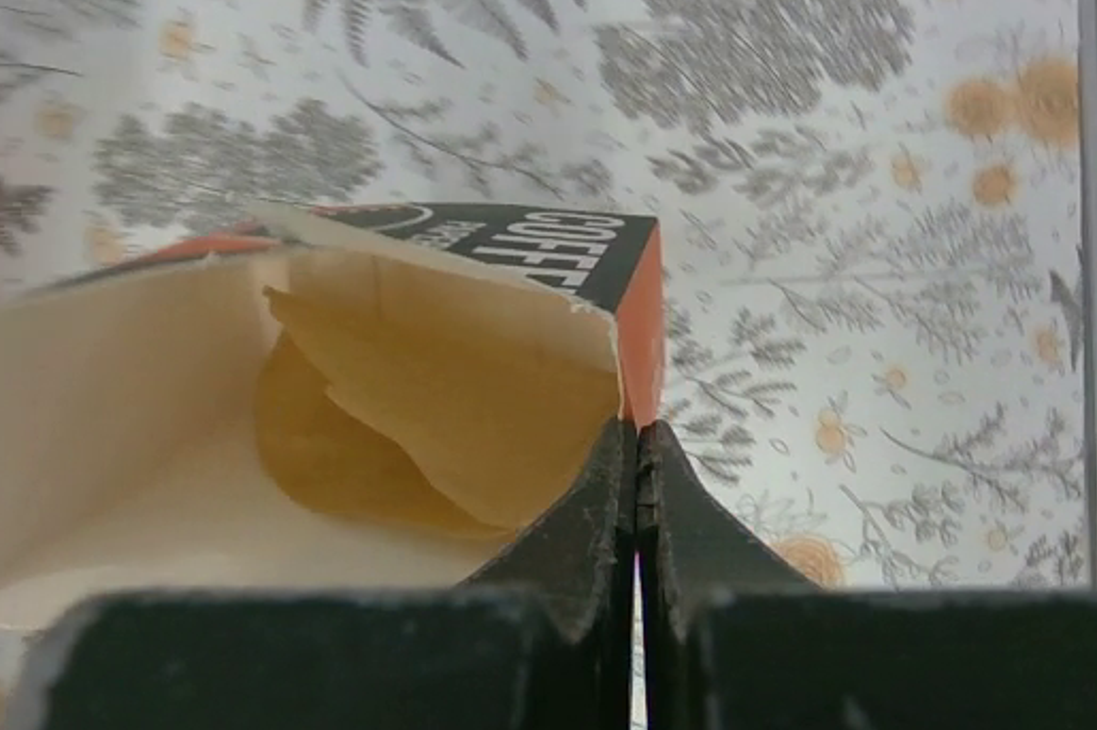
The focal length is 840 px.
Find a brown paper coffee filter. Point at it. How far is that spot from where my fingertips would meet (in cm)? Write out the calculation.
Where the fingertips would meet: pixel (636, 440), depth ≈ 14.9 cm
Brown paper coffee filter: pixel (333, 465), depth ≈ 17.2 cm
Forward = object depth - fingertip depth = 17.2 - 14.9 = 2.3 cm
Right of the fingertips ≈ -6.3 cm
Down from the fingertips ≈ 0.8 cm
Total distance = √(forward² + right² + down²) = √(2.3² + (-6.3)² + 0.8²) = 6.8 cm
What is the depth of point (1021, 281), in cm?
40.3
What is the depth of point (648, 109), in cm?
38.8
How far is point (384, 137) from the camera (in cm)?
37.4
